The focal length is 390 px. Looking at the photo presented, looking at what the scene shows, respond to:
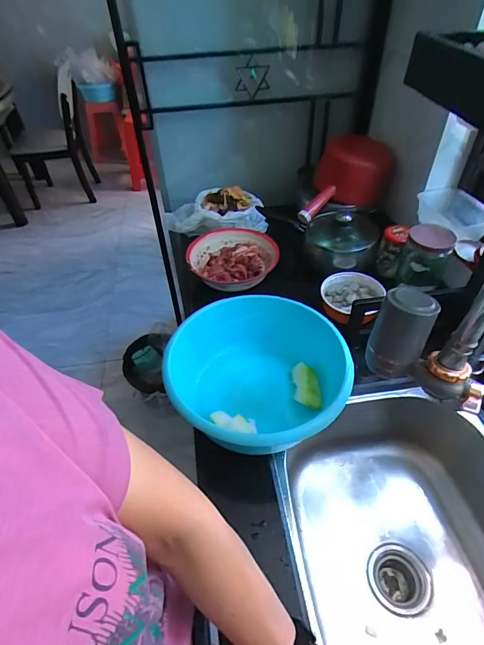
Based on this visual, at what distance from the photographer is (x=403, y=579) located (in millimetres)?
741

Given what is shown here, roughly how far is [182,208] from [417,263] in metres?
0.707

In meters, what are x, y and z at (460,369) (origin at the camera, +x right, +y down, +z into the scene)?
(0.255, 0.055, 0.450)

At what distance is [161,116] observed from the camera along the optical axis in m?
1.114

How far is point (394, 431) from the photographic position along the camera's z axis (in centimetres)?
81.9

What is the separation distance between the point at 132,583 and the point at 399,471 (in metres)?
0.733

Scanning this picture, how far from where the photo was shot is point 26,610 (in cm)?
18.0

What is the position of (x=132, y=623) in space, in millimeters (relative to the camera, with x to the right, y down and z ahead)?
(-64, 176, 224)

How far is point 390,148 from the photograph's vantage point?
3.298 feet

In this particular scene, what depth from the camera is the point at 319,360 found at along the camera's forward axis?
2.394 feet

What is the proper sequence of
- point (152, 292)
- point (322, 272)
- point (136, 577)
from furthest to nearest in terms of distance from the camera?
point (152, 292) → point (322, 272) → point (136, 577)

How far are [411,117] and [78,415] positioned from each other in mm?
978

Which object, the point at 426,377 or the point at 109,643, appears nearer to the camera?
the point at 109,643

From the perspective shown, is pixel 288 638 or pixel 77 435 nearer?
pixel 77 435

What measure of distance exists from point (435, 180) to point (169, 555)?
940 mm

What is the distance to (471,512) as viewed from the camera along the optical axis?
0.744m

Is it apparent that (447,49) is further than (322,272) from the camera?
No

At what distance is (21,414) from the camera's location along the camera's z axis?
0.213 meters

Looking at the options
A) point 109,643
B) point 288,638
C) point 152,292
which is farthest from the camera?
point 152,292

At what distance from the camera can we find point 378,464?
0.839 meters

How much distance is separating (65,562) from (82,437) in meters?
0.072

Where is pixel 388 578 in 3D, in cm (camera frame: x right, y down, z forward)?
(28.6, 49.9, 75.0)

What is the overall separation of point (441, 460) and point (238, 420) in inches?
17.48
